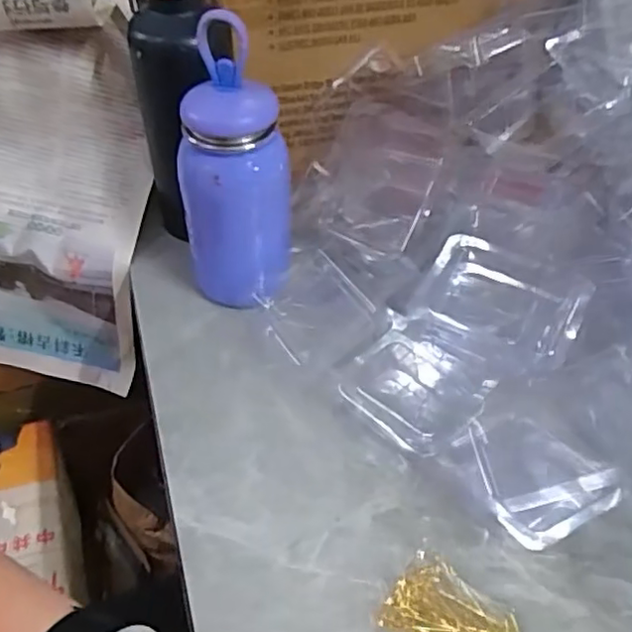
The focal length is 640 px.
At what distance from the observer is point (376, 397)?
1.407ft

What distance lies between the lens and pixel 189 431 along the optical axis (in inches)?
16.18

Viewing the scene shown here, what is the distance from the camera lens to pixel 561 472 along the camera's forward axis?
1.248ft

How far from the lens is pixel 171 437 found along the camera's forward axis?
40.7cm

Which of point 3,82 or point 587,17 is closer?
point 587,17

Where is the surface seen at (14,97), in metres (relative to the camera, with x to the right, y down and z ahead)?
(-0.237, -0.169, 0.516)

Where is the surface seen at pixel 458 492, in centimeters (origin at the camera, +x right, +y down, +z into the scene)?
(8.6, 10.8, 38.0)

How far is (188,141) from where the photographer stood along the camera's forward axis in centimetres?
41.3

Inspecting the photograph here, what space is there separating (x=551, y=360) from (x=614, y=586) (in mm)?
141

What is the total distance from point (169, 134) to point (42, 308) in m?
0.212

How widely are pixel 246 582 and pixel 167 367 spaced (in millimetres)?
167

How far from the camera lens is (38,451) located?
0.707 meters

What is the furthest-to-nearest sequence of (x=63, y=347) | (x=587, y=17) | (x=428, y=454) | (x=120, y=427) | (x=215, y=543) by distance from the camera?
(x=120, y=427) → (x=63, y=347) → (x=587, y=17) → (x=428, y=454) → (x=215, y=543)

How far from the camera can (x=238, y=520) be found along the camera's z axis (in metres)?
0.365

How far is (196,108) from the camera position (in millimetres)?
397

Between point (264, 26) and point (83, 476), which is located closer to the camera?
point (264, 26)

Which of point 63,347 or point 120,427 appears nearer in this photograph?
point 63,347

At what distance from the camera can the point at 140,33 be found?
43.8 centimetres

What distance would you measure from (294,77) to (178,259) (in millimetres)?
178

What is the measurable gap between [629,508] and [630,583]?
4.5cm

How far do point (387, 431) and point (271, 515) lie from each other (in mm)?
96

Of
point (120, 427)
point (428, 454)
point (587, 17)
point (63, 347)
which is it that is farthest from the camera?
point (120, 427)

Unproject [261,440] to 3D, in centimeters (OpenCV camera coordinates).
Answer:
(-3.6, 8.2, 40.9)
